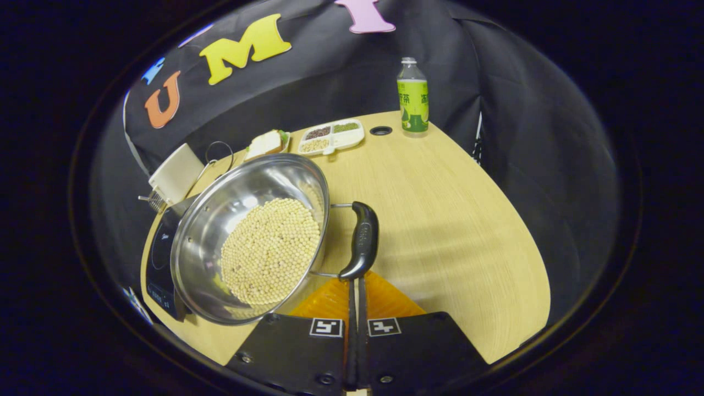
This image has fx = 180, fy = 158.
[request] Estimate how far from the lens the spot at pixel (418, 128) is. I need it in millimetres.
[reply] Roughly 326 millimetres from the viewpoint.
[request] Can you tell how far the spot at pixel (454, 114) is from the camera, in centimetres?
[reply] It's roughly 57.3 centimetres from the lens.
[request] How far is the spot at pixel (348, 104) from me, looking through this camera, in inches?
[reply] I'd estimate 22.7 inches.
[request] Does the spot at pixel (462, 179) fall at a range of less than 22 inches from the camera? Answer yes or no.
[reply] yes
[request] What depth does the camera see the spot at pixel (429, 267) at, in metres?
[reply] It's about 0.166 metres away.
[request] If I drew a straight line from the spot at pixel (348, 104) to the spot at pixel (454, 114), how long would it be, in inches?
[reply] Around 17.5 inches.
